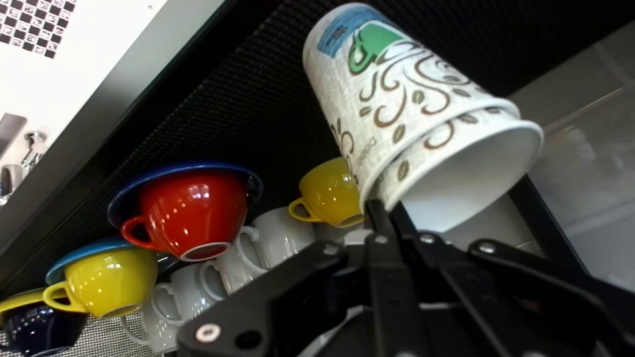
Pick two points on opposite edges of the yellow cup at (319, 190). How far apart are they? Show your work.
True size ≈ 6.8 cm
Opposite edges: (312, 169), (331, 225)
Size in pixels = √((331 - 312)² + (225 - 169)²) = 59 px
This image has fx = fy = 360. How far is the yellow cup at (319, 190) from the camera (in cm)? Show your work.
Depth = focal length × true size / size in pixels = 360 × 6.8 / 59 = 41.5 cm
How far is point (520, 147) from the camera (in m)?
0.17
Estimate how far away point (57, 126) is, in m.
1.07
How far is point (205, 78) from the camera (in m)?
0.23
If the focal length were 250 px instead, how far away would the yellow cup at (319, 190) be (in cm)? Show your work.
Depth = focal length × true size / size in pixels = 250 × 6.8 / 59 = 28.8 cm
